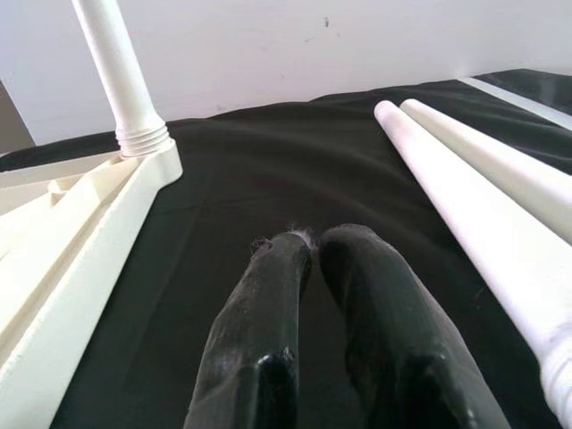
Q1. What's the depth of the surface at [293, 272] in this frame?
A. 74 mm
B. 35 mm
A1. A. 74 mm

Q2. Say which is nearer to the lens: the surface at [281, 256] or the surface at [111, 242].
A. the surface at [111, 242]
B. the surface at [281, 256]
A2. B. the surface at [281, 256]

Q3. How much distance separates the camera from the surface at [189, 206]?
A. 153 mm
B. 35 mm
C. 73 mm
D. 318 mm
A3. D. 318 mm

